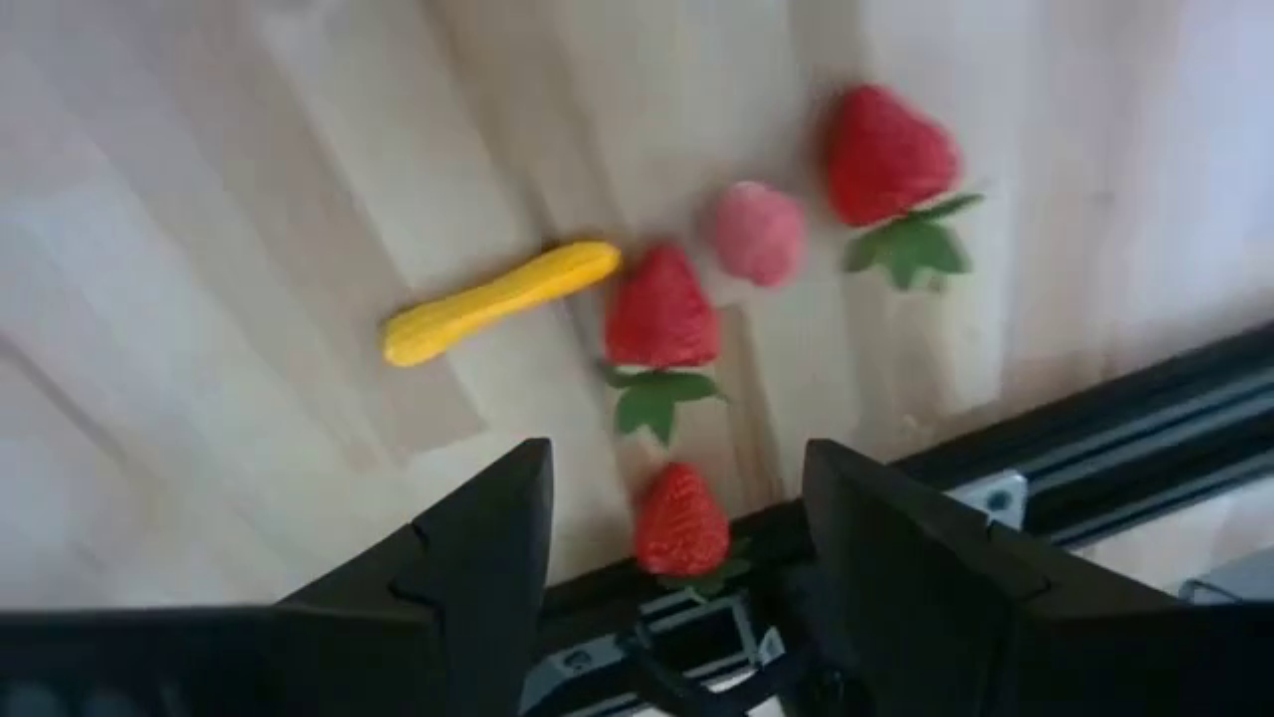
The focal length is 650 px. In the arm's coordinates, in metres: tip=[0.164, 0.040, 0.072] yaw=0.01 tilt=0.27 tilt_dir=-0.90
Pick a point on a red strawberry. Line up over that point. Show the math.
Red strawberry: at (661, 319)
Spot straight below the gripper: (628, 275)
Error right in the picture ≈ 0.007 m
Error up in the picture ≈ -0.008 m
Picture right, in the arm's axes = (cos(yaw), sin(yaw)) = (cos(0.01), sin(0.01)) = (1.000, 0.010)
Picture up, in the arm's axes = (-sin(yaw), cos(yaw)) = (-0.010, 1.000)
Move = error right * picture right + error up * picture up = 0.007 * (1.000, 0.010) + (-0.008) * (-0.010, 1.000) = (0.007, -0.008) m
Target = tip + move = (0.164, 0.040) + (0.007, -0.008) = (0.171, 0.032) m
Length of the move = sqrt(0.007^2 + (-0.008)^2) = 0.011 m
Lined up before moving (within 0.02 m)? 0.011 < 0.02, so yes
